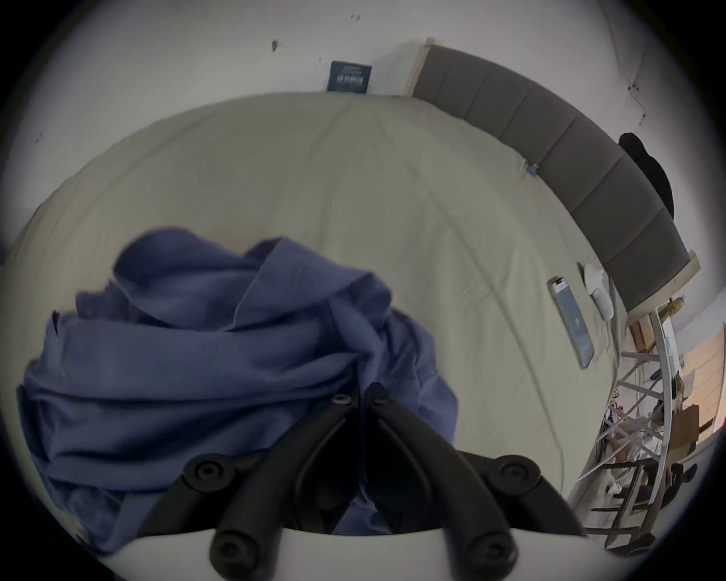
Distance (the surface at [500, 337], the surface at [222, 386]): 21.3 centimeters
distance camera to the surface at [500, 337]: 16.7 centimeters
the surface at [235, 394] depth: 9.3 centimeters
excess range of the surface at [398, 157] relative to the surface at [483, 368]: 12.4 centimeters
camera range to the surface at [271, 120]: 27.5 centimeters
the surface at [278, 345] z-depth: 10.7 centimeters
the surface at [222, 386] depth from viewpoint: 8.9 centimeters
